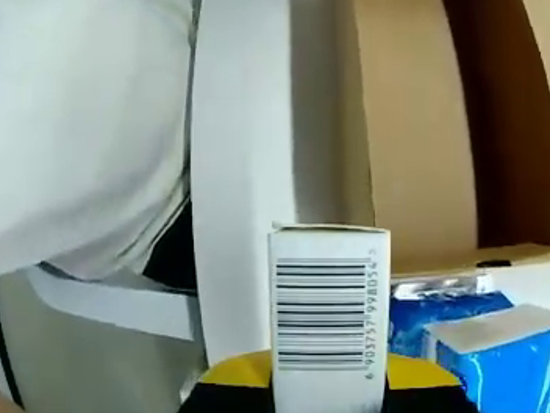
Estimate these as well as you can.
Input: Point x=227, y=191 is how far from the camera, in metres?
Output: Approximately 0.255 metres.
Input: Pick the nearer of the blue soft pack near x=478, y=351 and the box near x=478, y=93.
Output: The blue soft pack.
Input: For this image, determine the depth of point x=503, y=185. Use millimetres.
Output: Approximately 236 millimetres.
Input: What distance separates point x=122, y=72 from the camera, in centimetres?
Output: Approximately 24.3 centimetres.
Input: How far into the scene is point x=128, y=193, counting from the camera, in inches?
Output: Approximately 11.1 inches.
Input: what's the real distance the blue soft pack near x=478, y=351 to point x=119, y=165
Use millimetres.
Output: Approximately 291 millimetres.
